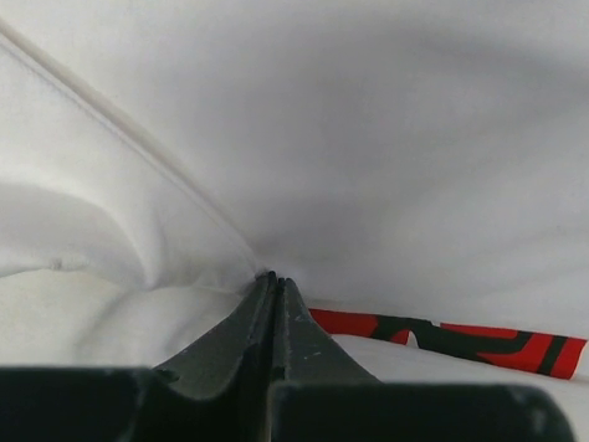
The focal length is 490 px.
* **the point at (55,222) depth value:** 133 millimetres
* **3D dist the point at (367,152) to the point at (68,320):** 104 millimetres
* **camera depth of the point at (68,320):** 147 millimetres
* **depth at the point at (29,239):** 134 millimetres
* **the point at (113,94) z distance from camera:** 129 millimetres
